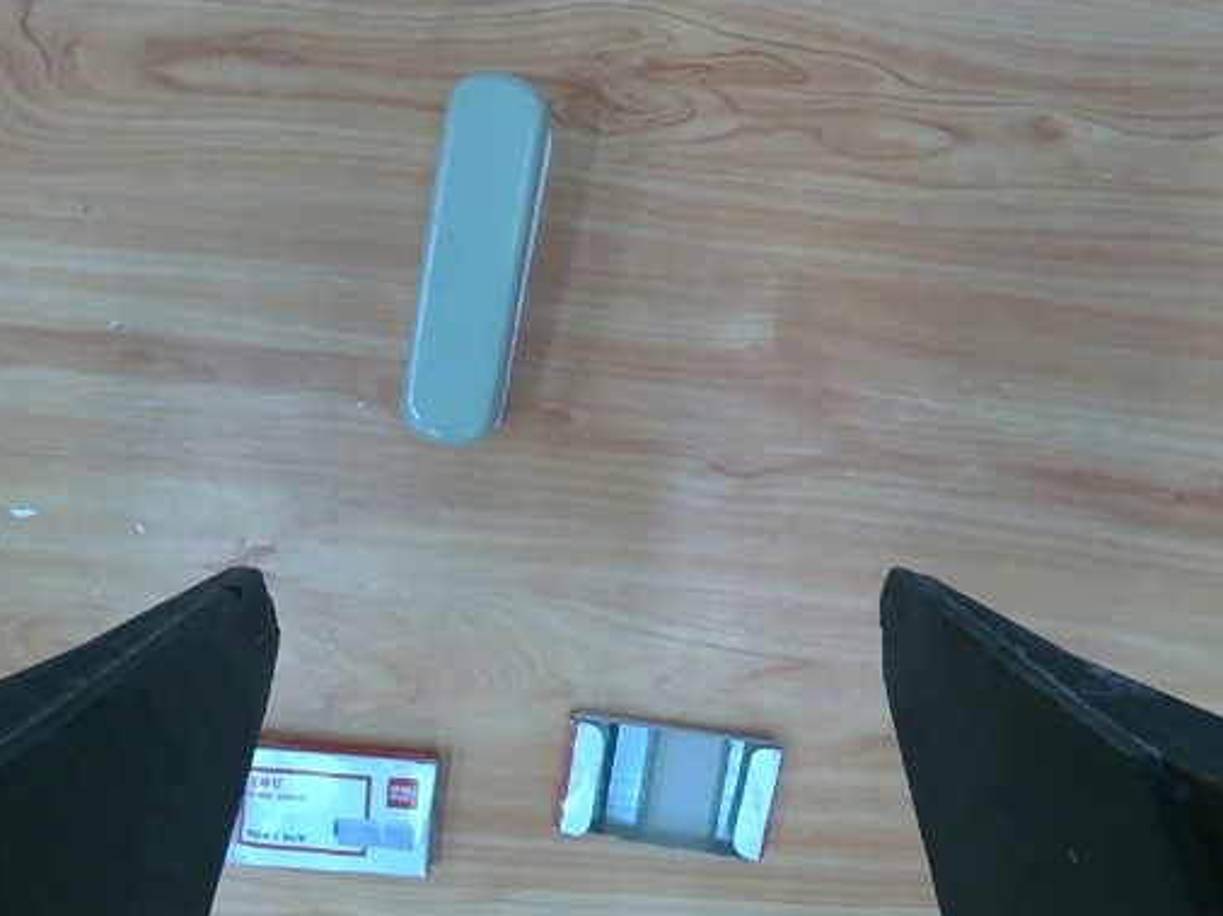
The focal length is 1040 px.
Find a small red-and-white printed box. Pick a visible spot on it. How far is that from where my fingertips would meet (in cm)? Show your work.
Where the fingertips would meet: at (538, 596), depth ≈ 14.9 cm
Small red-and-white printed box: at (337, 801), depth ≈ 33.3 cm
Forward = object depth - fingertip depth = 33.3 - 14.9 = 18.4 cm
Right of the fingertips ≈ -7.2 cm
Down from the fingertips ≈ 8.8 cm
Total distance = sqrt(forward^2 + right^2 + down^2) = sqrt(18.4^2 + (-7.2)^2 + 8.8^2) = 21.6 cm
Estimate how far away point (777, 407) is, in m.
0.34
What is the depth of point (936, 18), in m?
0.33
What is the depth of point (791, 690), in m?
0.34
